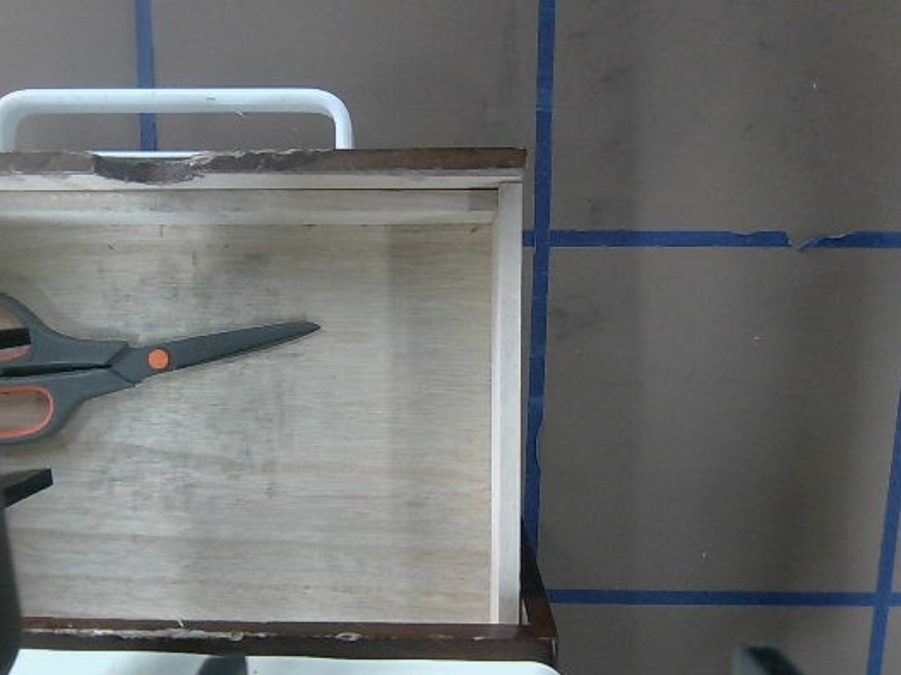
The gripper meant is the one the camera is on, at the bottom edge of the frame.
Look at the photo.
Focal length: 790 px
Q: Tell me the gap between the fingertips and the white handle located at x=17, y=105. [m]
A: The white handle located at x=17, y=105 is 0.338 m away.
